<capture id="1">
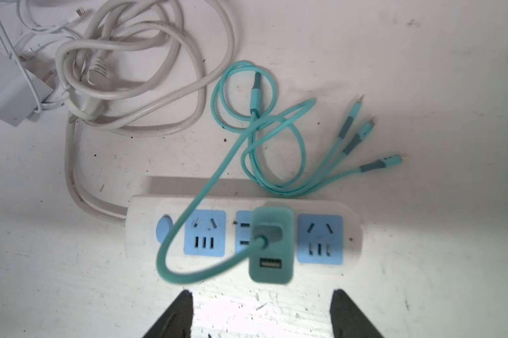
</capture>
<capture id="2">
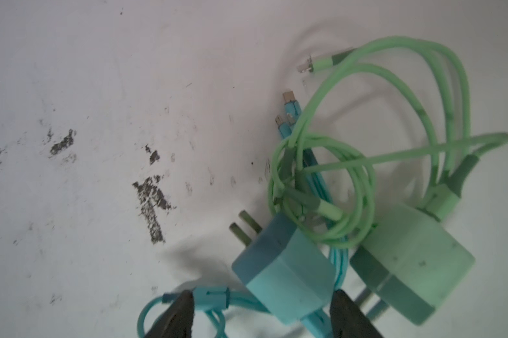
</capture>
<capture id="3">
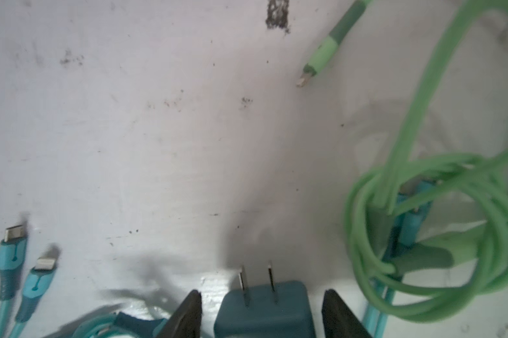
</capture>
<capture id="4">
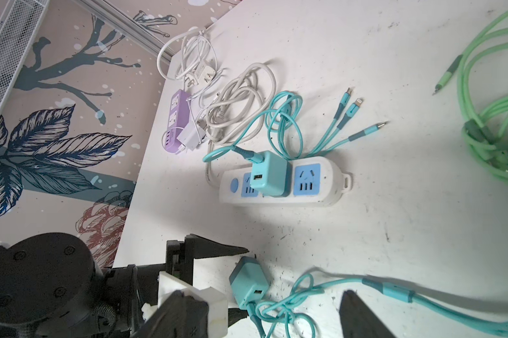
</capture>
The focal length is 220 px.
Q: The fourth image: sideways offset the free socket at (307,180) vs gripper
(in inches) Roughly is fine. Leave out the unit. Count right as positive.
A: 2
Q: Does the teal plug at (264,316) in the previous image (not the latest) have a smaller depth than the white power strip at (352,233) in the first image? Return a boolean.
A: True
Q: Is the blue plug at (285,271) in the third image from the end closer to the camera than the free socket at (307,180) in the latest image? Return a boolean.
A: True
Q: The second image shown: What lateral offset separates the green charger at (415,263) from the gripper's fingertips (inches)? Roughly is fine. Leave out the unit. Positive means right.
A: 3
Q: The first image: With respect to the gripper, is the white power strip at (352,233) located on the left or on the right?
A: right
